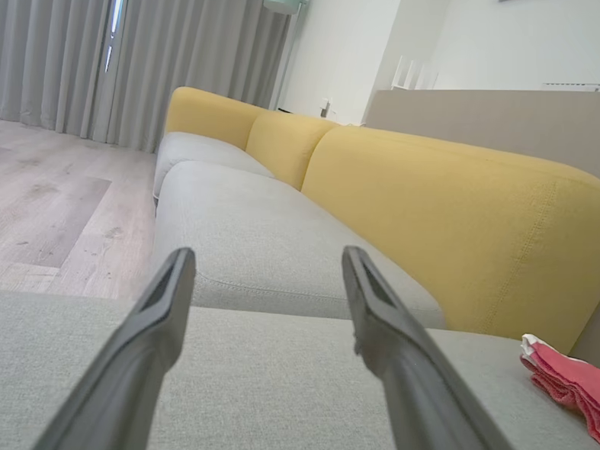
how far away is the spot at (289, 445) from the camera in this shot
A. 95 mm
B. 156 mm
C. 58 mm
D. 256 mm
D
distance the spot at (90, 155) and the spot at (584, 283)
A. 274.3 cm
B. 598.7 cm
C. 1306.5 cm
A
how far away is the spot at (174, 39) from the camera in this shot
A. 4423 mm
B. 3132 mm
B
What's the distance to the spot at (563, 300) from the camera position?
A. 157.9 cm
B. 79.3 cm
B
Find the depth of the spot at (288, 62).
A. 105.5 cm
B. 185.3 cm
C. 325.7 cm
C
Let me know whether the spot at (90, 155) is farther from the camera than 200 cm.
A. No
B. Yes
B
